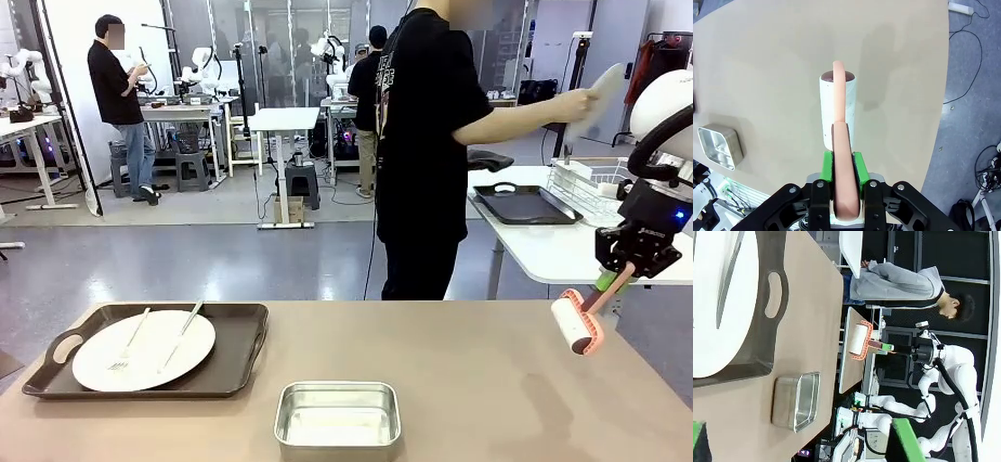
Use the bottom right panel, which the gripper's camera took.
(1) Is the spot at pixel 823,425 further away from the camera than the spot at pixel 991,241?
Solution: no
(2) am i right that the spot at pixel 753,454 is further from camera than the spot at pixel 754,247
Solution: yes
(3) How far is the spot at pixel 753,454 away from the spot at pixel 754,247?
Solution: 37.9 cm
